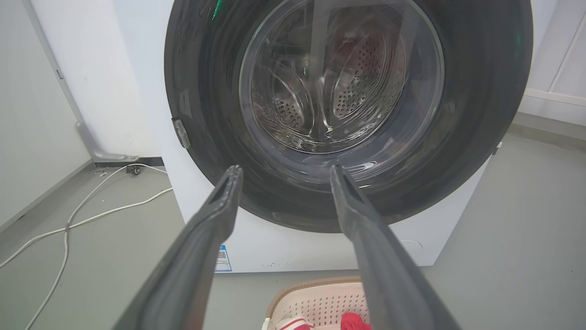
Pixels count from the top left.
(1) What's the camera depth reading for pixel (414,209)? Answer in inches.
Solution: About 15.9 in
(2) What distance is pixel (121,201) from the camera at? Answer in inches.
Solution: About 37.0 in
(3) Roughly how far is pixel (67,117) from pixel (84,245) in the actual scene? Answer in inches.
Solution: About 23.2 in
(4) please estimate depth for pixel (58,225)
Answer in inches.
Solution: About 32.7 in
(5) Judging from the image, how far is pixel (121,201) from pixel (58,225)? Answer in inches.
Solution: About 8.8 in
(6) Is pixel (84,245) further back in the scene than pixel (71,76)? True or false?
Solution: False
(7) Kindly provide the distance between pixel (472,73) and pixel (71,76). Answer in inches.
Solution: About 52.6 in
(8) What's the camera's distance to pixel (472,73)? Answer in inches.
Solution: About 11.9 in
